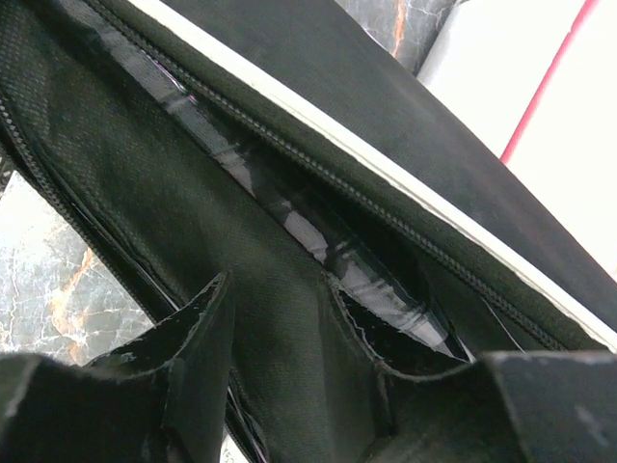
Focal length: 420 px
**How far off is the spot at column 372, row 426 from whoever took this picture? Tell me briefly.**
I'd say 6.5 cm.

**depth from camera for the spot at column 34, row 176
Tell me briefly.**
That's 17.3 cm.

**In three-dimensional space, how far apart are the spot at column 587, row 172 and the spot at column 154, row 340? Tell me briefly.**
35.6 cm

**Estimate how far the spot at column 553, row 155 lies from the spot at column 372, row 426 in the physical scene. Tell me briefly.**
Best guess: 31.1 cm.

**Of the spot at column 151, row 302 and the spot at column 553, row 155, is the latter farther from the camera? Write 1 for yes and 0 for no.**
1

